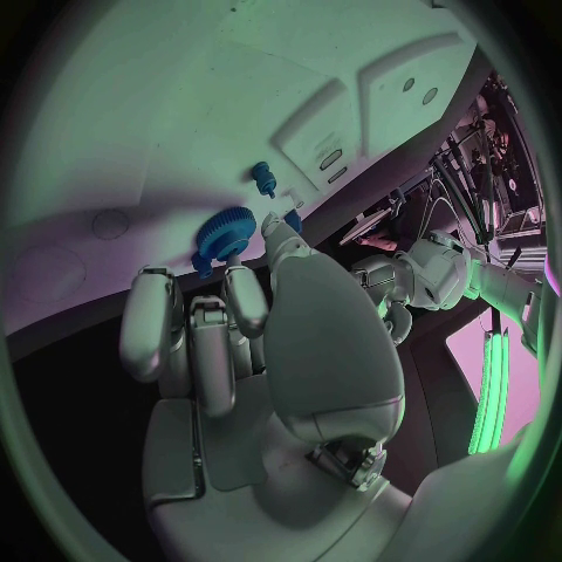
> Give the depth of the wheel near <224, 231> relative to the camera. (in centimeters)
13 cm
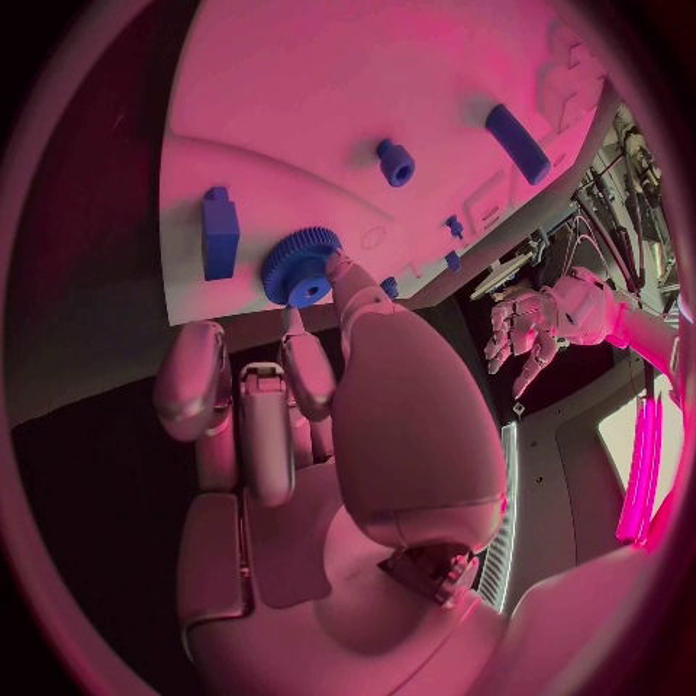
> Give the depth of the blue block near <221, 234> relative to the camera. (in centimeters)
6 cm
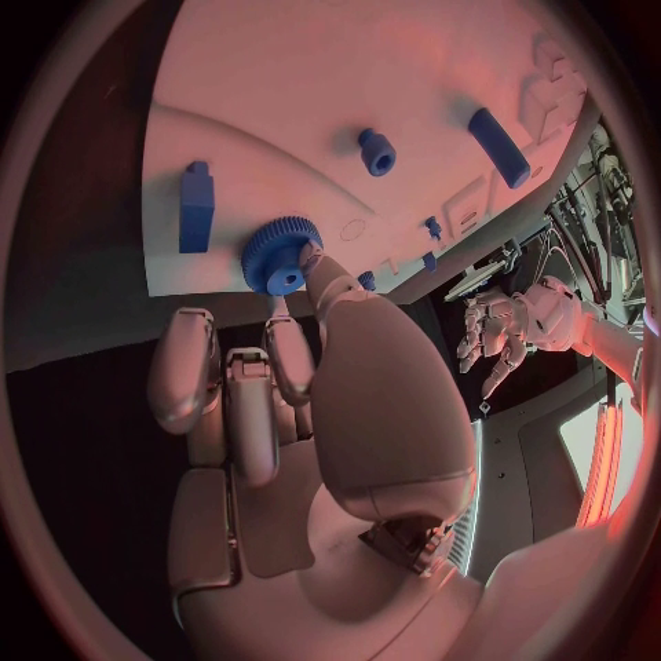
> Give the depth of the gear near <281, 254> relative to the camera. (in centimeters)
11 cm
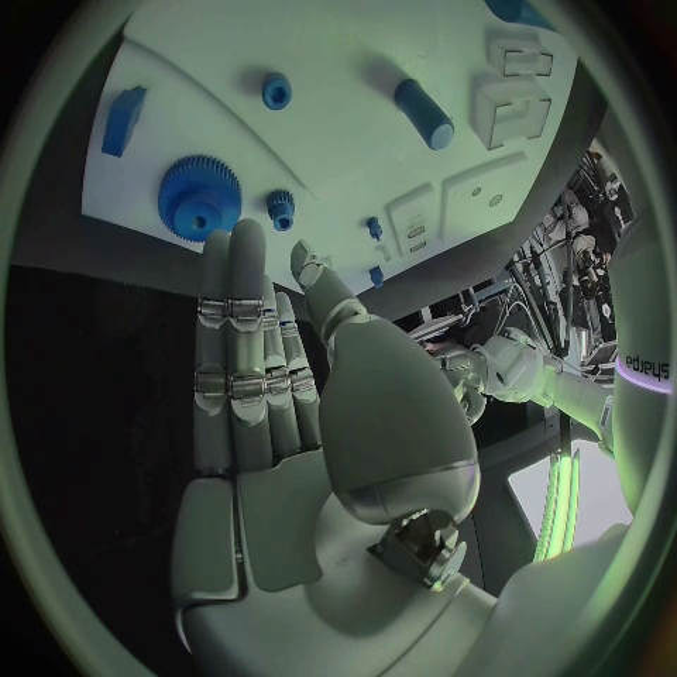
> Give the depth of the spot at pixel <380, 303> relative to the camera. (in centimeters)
47 cm
